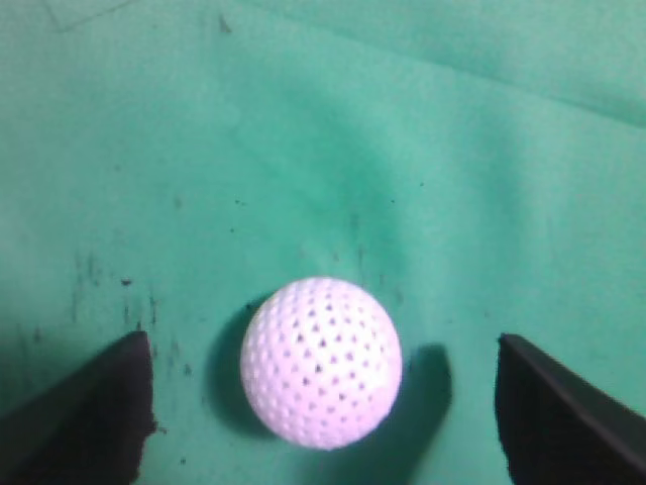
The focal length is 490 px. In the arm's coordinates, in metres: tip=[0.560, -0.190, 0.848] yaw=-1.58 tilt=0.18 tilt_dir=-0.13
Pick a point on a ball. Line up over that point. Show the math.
Ball: at (321, 362)
Where the gripper would land: (320, 328)
Error right in the image ~ 0.000 m
Error up in the image ~ -0.004 m
Image right, in the arm's axes = (cos(yaw), sin(yaw)) = (cos(-1.58), sin(-1.58)) = (-0.009, -1.000)
Image up, in the arm's axes = (-sin(yaw), cos(yaw)) = (1.000, -0.009)
Move = error right * image right + error up * image up = 0.000 * (-0.009, -1.000) + (-0.004) * (1.000, -0.009) = (-0.004, 0.000) m
Target = tip + move = (0.560, -0.190) + (-0.004, 0.000) = (0.556, -0.190) m
Length of the move = sqrt((-0.004)**2 + 0.000**2) = 0.004 m
Lined up to begin with (within 0.02 m)? 0.004 < 0.02, so yes
